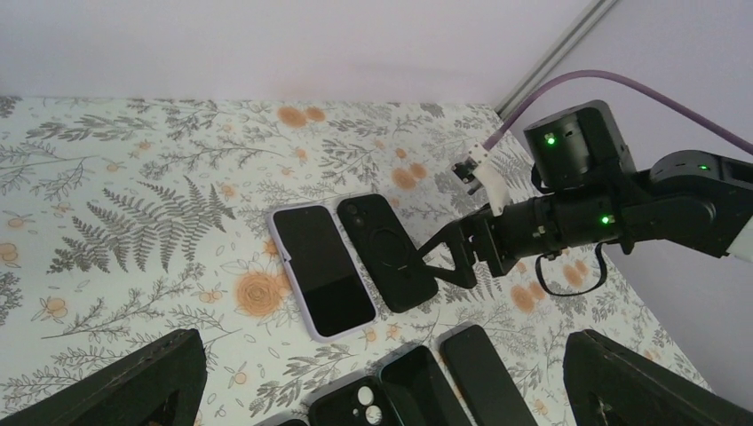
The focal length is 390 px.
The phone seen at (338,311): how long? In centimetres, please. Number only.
15.0
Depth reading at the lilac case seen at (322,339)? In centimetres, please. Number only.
36.2
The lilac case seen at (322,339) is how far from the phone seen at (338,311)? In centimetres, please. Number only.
3.3
